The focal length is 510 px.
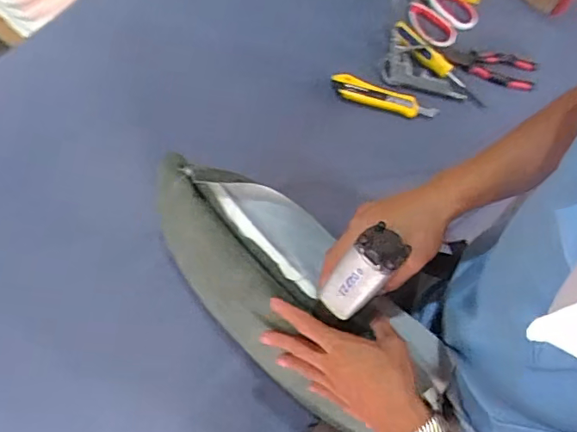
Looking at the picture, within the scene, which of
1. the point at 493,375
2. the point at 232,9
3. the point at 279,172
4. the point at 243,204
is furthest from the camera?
the point at 232,9

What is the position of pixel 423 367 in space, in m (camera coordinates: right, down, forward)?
(0.137, 0.154, 0.515)

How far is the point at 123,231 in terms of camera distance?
783mm

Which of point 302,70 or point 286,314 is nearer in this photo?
point 286,314

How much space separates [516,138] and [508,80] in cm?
37.4

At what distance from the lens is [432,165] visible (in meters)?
0.78

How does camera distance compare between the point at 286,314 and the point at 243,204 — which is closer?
the point at 286,314

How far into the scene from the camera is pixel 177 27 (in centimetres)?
85.3

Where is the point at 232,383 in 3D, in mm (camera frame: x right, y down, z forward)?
(-75, 225, 681)

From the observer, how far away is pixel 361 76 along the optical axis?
79.5cm

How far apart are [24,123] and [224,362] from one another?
0.51 m

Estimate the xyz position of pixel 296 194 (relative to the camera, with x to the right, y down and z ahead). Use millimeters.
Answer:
(12, -33, 770)

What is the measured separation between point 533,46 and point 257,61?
436 mm

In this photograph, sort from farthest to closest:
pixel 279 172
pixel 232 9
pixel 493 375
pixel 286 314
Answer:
pixel 232 9, pixel 279 172, pixel 286 314, pixel 493 375

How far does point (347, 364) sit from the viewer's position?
1.548 feet

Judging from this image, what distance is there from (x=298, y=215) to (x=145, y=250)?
0.30m

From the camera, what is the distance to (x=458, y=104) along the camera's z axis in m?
0.79

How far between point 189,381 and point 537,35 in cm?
74.1

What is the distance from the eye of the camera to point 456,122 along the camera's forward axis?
78.5cm

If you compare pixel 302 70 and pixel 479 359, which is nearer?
pixel 479 359

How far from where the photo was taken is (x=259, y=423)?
2.205 feet

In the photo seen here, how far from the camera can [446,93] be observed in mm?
788

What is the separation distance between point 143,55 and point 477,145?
0.56m
